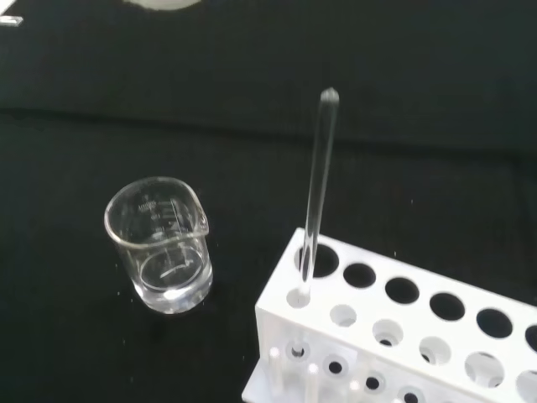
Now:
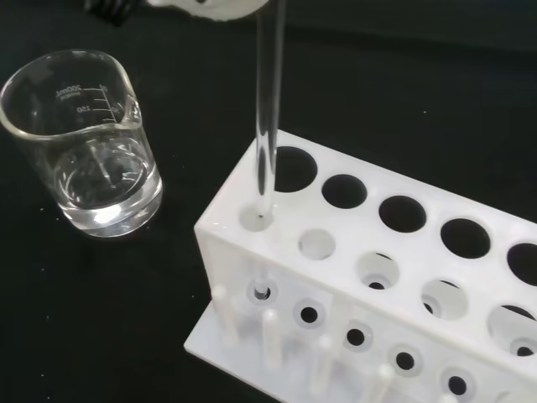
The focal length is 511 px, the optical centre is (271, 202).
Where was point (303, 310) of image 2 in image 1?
[330, 364]
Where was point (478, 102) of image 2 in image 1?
[452, 190]
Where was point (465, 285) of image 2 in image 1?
[448, 340]
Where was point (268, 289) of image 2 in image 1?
[302, 348]
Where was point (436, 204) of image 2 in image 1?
[426, 282]
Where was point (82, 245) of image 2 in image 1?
[153, 320]
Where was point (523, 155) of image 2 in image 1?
[490, 232]
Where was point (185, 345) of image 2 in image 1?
[242, 395]
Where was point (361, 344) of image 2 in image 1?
[376, 388]
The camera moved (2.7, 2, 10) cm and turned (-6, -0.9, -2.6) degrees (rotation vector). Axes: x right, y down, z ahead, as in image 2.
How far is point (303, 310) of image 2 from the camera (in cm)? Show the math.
In image 1: (330, 364)
Lens distortion: small
With the camera's turn undone = (330, 364) rotated by (6, 0.9, 2.6) degrees = (330, 310)
Shift in x = 330 - 303 = 27 px
Pixels from centre = 330 - 271 = 59 px
Depth = (focal length · move right - pixels from centre · move ahead) / shift = (511 · 2.7 - 59 · 10) / 27 = (1379.7 - 590) / 27 = 789.7 / 27 = 29.2 cm
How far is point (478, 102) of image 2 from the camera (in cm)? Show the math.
In image 1: (452, 190)
Lens distortion: small
With the camera's turn undone = (452, 190) rotated by (6, 0.9, 2.6) degrees = (464, 144)
Shift in y = 144 - 102 = 42 px
Pixels from centre = 144 - 202 = -58 px
Depth = (focal length · move down - pixels from centre · move ahead) / shift = (511 · 2 - (-58) · 10) / 42 = (1022 - (-580)) / 42 = 1602 / 42 = 38.1 cm
